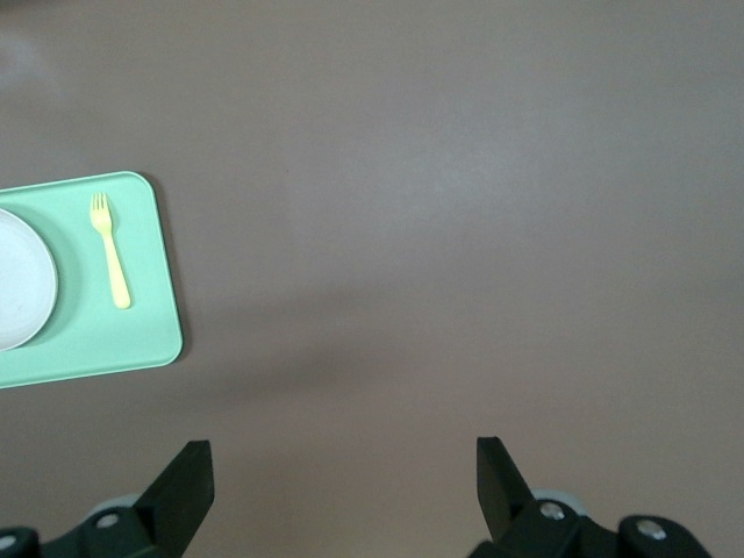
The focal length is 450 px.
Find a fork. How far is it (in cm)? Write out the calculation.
Pixel: (99, 204)
Edge pixels: (95, 195), (122, 308)
Span in pixels = √((122 - 95)² + (308 - 195)²) = 116 px
Physical span ≈ 15.6 cm
Distance = focal length × physical span / span in pixels = 450 × 15.6 / 116 = 60.5 cm
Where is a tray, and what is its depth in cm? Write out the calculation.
Pixel: (88, 337)
Edge pixels: (66, 180), (93, 375)
Span in pixels = √((93 - 66)² + (375 - 180)²) = 197 px
Physical span ≈ 27.0 cm
Distance = focal length × physical span / span in pixels = 450 × 27.0 / 197 = 61.7 cm
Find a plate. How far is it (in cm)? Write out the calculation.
Pixel: (27, 264)
Edge pixels: (28, 226), (28, 340)
Span in pixels = 340 - 226 = 114 px
Physical span ≈ 15.7 cm
Distance = focal length × physical span / span in pixels = 450 × 15.7 / 114 = 62.0 cm
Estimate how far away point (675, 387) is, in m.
0.62
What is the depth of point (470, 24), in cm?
56.7
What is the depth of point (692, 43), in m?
0.56
